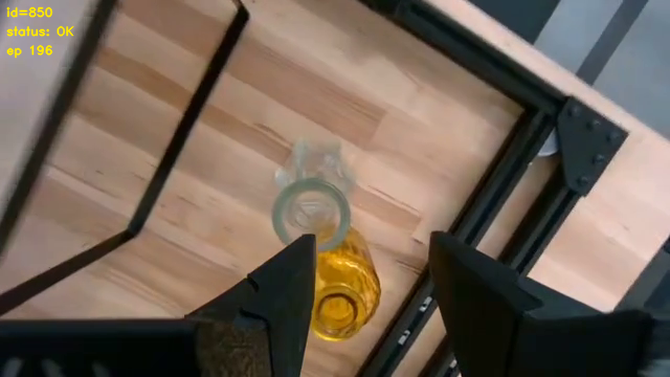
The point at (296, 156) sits 28.2 cm from the camera.
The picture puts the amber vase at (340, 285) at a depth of 21.3 cm.
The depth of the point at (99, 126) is 26.7 cm.
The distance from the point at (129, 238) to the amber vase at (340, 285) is 19.5 cm.
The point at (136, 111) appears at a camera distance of 26.7 cm.
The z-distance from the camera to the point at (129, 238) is 28.6 cm.
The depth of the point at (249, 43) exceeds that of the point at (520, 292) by 19.6 cm.
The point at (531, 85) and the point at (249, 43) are 22.2 cm apart.
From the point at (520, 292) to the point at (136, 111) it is 29.3 cm.
